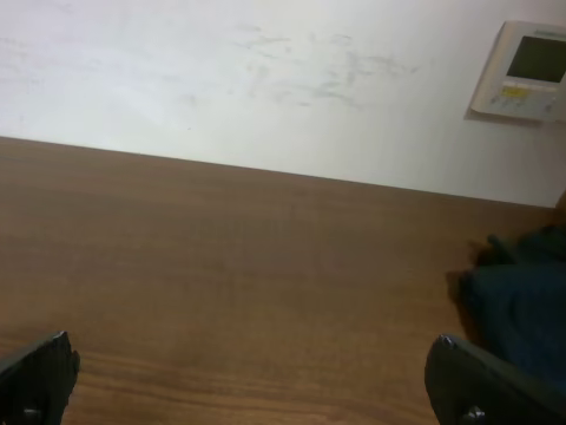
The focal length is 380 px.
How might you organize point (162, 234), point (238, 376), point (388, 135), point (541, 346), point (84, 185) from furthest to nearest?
point (388, 135) → point (84, 185) → point (162, 234) → point (541, 346) → point (238, 376)

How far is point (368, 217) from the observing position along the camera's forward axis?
546 millimetres

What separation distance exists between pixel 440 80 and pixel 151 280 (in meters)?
0.486

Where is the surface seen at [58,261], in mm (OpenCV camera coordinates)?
(-218, 48, 353)

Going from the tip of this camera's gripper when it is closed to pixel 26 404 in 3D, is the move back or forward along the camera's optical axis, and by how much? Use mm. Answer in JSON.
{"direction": "back", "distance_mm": 22}

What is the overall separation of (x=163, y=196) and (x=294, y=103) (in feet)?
0.788

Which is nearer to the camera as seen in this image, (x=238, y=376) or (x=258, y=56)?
(x=238, y=376)

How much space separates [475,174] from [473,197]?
4.3 cm

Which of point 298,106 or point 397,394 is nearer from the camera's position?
point 397,394

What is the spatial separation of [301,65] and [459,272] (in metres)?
0.343

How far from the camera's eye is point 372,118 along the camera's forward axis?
59.6cm

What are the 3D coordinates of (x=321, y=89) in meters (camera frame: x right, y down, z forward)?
(0.055, -0.181, 0.569)

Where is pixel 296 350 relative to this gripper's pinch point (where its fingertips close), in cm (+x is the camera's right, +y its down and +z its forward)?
(1.9, 7.9, 22.2)

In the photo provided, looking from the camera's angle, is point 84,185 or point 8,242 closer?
point 8,242

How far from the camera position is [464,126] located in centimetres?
61.1

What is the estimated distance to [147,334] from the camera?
30.0 centimetres

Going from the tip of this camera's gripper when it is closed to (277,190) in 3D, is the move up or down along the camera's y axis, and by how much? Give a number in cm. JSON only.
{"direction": "up", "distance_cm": 6.7}

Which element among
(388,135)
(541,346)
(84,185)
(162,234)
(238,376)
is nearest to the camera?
(238,376)

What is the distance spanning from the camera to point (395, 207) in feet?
1.929

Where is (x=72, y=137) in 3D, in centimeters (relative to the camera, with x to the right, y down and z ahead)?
(-33.6, -12.0, 58.2)

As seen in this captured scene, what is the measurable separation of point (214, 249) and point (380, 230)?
228 mm

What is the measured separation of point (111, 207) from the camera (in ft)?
1.478

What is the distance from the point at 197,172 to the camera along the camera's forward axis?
574 millimetres

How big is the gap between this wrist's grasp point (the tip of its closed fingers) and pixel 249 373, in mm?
213

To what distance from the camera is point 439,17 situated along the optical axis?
1.731 ft

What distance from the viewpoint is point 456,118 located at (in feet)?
1.981

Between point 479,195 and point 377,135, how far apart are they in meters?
0.215
